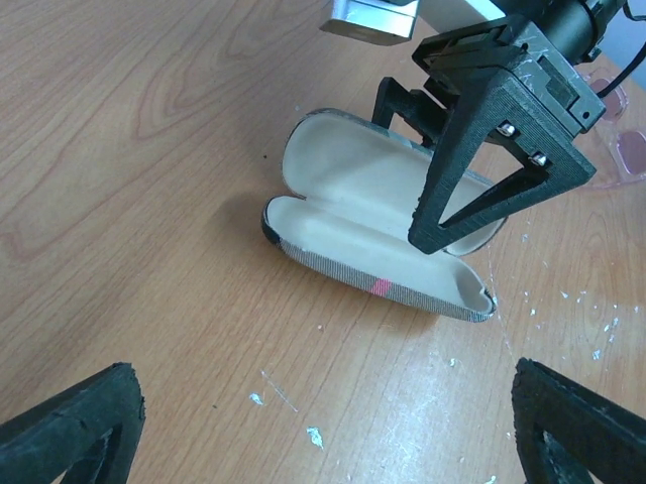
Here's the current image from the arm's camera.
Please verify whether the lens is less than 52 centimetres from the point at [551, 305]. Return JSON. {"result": true}
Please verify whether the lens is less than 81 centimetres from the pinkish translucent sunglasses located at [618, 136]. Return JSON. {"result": true}
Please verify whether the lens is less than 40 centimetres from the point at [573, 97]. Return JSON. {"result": true}
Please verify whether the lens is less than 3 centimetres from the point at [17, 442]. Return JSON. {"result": false}
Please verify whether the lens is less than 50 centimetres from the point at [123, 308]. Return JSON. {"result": true}
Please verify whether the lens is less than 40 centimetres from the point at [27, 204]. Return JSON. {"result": true}
